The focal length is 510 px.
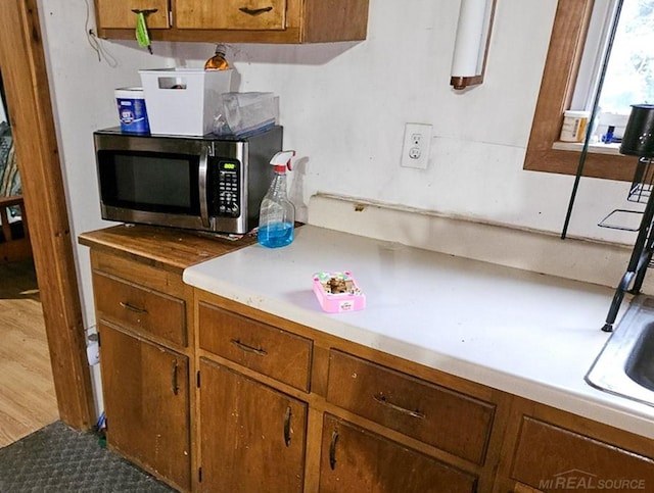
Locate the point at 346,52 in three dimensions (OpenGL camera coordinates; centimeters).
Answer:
(6, 61, -159)

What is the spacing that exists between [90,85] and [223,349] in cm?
101

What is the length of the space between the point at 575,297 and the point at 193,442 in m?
1.15

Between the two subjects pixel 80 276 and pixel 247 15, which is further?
pixel 80 276

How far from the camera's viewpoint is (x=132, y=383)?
1610 millimetres

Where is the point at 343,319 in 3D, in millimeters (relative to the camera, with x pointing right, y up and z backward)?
(36, -159, -1094)

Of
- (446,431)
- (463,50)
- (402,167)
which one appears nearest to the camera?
(446,431)

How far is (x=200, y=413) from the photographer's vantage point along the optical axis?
57.7 inches

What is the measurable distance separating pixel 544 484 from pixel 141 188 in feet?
4.31

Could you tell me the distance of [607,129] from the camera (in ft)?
4.50

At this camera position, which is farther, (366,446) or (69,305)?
(69,305)

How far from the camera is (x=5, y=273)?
10.8 feet

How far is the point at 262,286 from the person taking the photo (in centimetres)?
124

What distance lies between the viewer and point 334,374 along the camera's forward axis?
1157mm

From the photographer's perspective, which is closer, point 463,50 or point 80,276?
point 463,50

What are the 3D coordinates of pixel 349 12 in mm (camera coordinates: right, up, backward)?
(65, 666, -1442)

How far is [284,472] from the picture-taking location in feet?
4.35

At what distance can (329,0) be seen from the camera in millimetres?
1332

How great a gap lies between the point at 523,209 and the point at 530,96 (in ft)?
1.01

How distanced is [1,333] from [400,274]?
2.26 meters

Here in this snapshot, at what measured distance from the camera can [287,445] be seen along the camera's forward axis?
1.30m

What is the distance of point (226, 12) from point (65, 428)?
166 centimetres

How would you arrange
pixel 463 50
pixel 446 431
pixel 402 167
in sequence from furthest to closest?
pixel 402 167 → pixel 463 50 → pixel 446 431
